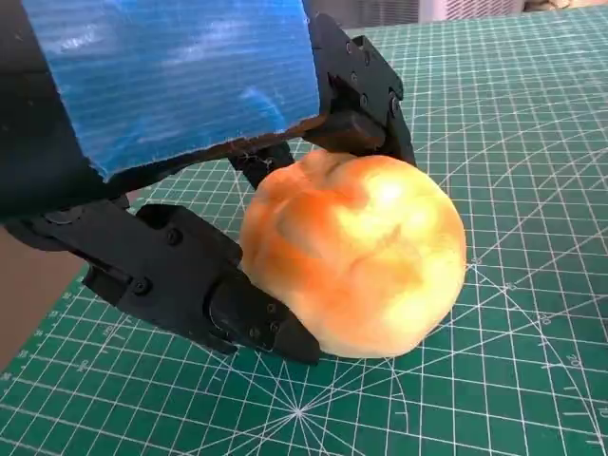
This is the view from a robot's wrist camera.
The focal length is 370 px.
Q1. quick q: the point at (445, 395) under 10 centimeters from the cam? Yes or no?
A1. no

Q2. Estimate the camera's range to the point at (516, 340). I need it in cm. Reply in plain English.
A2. From the lens, the point at (516, 340) is about 19.1 centimeters away.

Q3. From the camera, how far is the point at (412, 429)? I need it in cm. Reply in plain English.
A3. Along the camera's viewing axis, the point at (412, 429) is 17.2 centimeters out.

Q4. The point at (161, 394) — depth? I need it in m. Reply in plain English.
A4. The distance between the lens and the point at (161, 394) is 0.207 meters.

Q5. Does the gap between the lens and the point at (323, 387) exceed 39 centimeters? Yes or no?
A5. no

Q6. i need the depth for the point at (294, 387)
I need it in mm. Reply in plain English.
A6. The z-distance from the camera to the point at (294, 387) is 197 millimeters.

